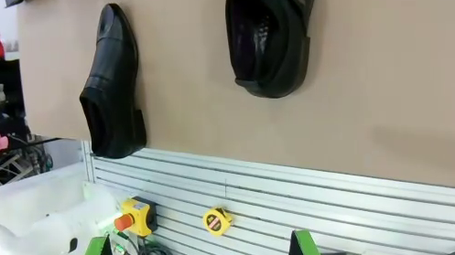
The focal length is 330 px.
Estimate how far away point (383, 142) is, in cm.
35.5
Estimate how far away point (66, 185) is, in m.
1.965
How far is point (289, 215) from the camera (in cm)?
60.9
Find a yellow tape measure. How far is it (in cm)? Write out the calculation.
Position in the image: (217, 219)
Edge pixels: (207, 212), (225, 230)
Span in pixels = sqrt((225 - 207)^2 + (230 - 212)^2) = 25 px
Real span ≈ 5.5 cm
Distance = focal length * real span / span in pixels = 330 * 5.5 / 25 = 72.6 cm
